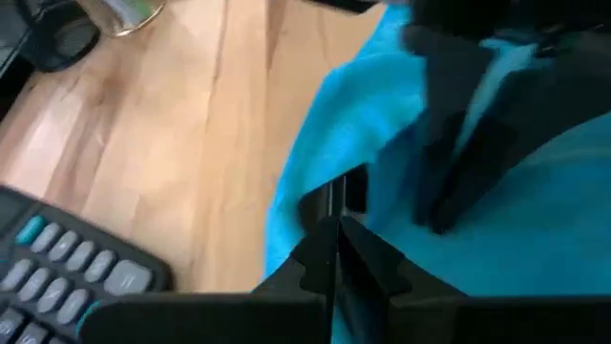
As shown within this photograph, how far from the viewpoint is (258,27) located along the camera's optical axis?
27.7 centimetres

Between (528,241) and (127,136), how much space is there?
27.5cm

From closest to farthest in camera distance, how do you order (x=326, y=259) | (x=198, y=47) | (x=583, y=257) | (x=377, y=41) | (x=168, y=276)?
(x=326, y=259)
(x=583, y=257)
(x=168, y=276)
(x=377, y=41)
(x=198, y=47)

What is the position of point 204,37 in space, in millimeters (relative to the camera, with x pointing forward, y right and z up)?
(292, -98, 130)

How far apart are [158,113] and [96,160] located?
0.196 feet

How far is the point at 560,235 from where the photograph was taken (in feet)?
0.429

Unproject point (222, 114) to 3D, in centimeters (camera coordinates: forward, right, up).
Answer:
(23.1, -6.4, 4.5)

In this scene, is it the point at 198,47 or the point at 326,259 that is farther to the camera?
the point at 198,47

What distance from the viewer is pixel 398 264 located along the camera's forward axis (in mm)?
69

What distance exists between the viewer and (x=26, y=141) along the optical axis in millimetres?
284

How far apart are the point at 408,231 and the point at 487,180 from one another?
44 millimetres

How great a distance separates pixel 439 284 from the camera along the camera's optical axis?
61 mm

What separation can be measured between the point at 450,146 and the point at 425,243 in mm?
48

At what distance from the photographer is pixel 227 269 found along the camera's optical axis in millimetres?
167

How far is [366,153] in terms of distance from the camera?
174 mm

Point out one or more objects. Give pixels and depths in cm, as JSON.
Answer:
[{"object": "blue fabric", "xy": [363, 125], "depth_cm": 18.4}, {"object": "calculator keys", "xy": [53, 293], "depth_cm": 16.1}]

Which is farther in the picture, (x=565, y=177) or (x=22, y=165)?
(x=22, y=165)

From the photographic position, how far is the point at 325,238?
85mm
